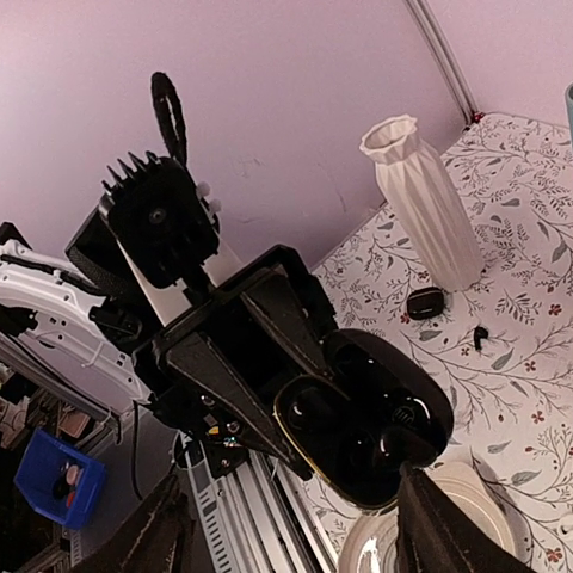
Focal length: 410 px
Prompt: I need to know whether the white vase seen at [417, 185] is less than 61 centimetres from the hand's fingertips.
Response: yes

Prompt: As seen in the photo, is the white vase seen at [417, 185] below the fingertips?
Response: no

